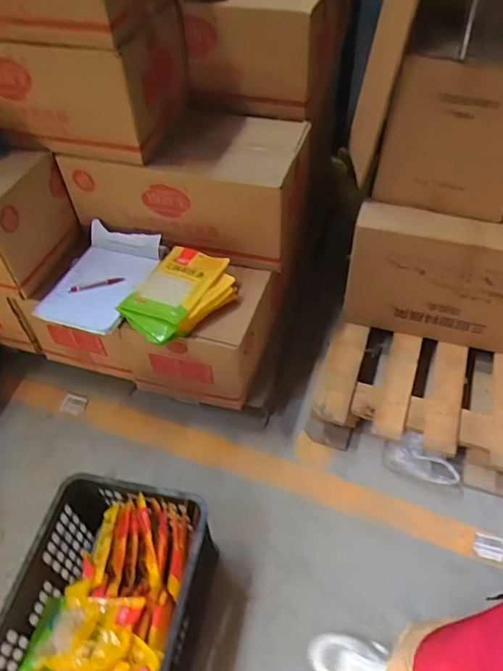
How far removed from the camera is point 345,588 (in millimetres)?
1212

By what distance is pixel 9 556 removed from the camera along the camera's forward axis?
129.7cm

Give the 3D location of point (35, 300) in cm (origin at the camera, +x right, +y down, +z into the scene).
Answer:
(-58.4, -9.5, 136.9)

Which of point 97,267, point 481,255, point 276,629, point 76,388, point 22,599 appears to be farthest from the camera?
point 76,388

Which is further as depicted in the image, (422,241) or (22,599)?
(422,241)

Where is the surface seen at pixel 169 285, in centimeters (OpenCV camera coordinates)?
(-20.8, -12.6, 128.3)

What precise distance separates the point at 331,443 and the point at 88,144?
104.4 centimetres

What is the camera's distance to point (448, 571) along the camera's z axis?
1.232m

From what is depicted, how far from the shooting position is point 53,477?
55.14 inches

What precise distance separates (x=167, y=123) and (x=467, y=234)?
0.819m

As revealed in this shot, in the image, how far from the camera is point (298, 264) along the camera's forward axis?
194.0 centimetres

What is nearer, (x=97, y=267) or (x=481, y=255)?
(x=481, y=255)

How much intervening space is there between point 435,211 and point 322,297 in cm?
76.2

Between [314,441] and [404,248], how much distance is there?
1.966ft

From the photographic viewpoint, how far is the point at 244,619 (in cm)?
116.5

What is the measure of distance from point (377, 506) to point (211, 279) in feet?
2.408

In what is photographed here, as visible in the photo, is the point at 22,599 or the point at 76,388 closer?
the point at 22,599

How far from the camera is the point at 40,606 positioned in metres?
1.068

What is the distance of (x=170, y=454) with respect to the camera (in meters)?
1.416

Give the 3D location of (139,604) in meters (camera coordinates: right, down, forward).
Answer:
(-0.232, 0.557, 1.049)

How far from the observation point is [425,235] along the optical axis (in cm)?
130.1

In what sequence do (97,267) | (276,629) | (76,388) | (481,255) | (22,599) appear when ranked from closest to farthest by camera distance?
(22,599) < (276,629) < (481,255) < (97,267) < (76,388)

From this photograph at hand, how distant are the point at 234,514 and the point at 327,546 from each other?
249 millimetres
